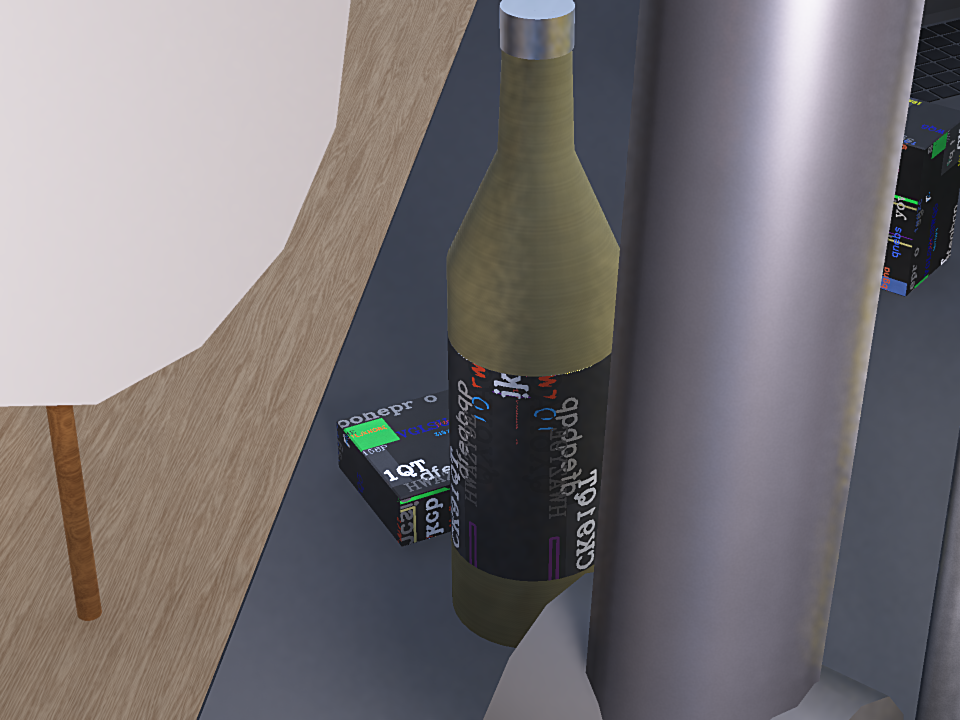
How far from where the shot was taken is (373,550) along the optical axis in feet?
3.121

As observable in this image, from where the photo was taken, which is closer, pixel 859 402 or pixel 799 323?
pixel 799 323

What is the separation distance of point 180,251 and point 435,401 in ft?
2.338

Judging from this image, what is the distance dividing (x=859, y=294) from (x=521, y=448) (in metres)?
0.314

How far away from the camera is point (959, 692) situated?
0.712m

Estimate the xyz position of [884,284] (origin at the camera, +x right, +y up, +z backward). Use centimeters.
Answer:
(24.7, 4.6, -116.6)

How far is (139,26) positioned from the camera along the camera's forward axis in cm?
27.6

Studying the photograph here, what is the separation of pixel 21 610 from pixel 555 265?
1.553 m

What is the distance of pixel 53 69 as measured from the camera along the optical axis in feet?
0.874

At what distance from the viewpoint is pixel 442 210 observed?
1.262m

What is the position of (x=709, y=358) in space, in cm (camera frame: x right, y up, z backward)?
(6.4, 0.0, -53.2)

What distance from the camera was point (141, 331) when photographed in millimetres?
298

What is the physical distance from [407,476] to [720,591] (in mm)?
400

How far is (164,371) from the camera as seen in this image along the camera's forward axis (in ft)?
8.646

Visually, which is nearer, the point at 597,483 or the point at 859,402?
the point at 859,402

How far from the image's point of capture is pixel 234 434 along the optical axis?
2.503 m

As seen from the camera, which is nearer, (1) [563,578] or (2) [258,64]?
(2) [258,64]
